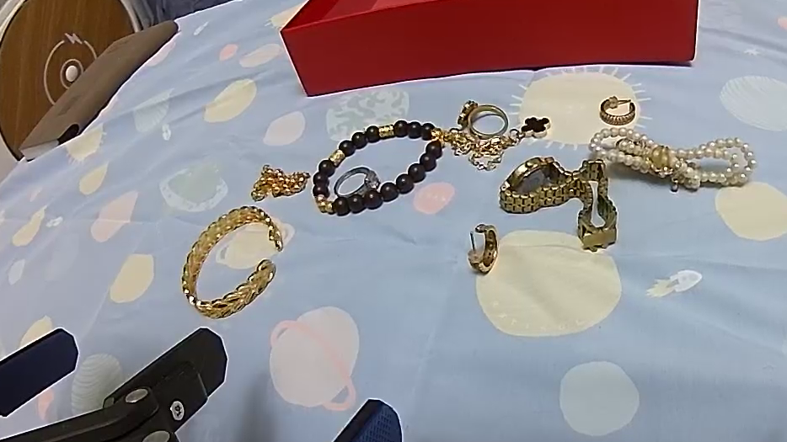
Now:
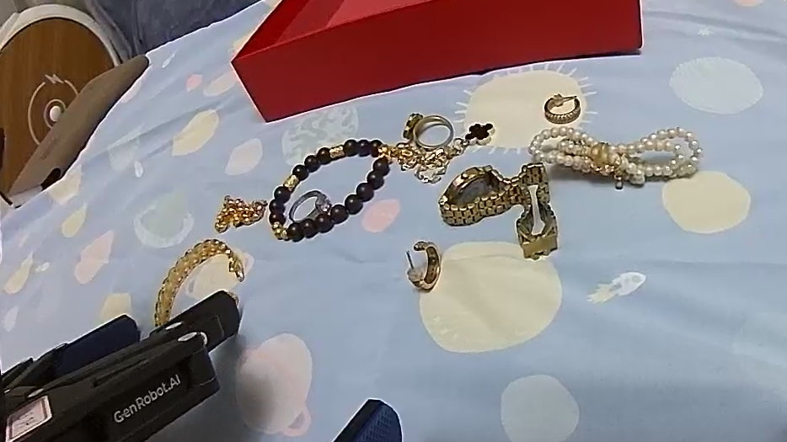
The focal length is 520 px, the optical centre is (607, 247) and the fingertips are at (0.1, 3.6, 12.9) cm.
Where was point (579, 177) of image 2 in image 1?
[637, 177]
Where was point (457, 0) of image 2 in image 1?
out of view
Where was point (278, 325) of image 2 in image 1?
[321, 297]
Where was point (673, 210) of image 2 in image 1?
[726, 216]
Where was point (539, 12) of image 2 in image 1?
[600, 15]
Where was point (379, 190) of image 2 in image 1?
[431, 172]
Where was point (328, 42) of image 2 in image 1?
[377, 24]
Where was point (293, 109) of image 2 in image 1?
[339, 86]
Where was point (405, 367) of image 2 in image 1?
[459, 349]
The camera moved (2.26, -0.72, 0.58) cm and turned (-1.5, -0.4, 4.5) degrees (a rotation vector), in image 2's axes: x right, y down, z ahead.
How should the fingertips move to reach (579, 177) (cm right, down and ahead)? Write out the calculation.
Match in image 1: (637, 177)
Lens distortion: small
Corrected for the turn = (637, 177) rotated by (1.5, 0.4, -4.5) degrees = (635, 161)
Disparity in x = 635 - 579 = 56 px
Pixels from centre = 635 - 607 = 28 px
Depth = (focal length * move right - pixels from centre * move ahead) / disparity = (520 * 2.26 - 28 * 0.58) / 56 = (1175.2 - 16.24) / 56 = 1158.96 / 56 = 20.7 cm
Right of the camera = (x - centre x) * depth / focal length = (579 - 607) * 20.7 / 520 = -1.1 cm
Down from the camera = (y - centre y) * depth / focal length = (177 - 247) * 20.7 / 520 = -2.8 cm
Offset = (right, down, depth) - fingertips = (-1.1, -2.8, 20.7) - (0.1, 3.6, 12.9) = (-1.2, -6.4, 7.8) cm
Would the fingertips close on that exact spot? no
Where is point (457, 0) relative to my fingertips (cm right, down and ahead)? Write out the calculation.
Match in image 1: out of view, so can't triangulate
Depth: about 23.0 cm
Right of the camera: about -7.5 cm
Down from the camera: about -12.3 cm
Offset = (right, down, depth) - fingertips = (-7.5, -12.3, 23.0) - (0.1, 3.6, 12.9) = (-7.6, -15.9, 10.1) cm
Would the fingertips close on that exact spot? no
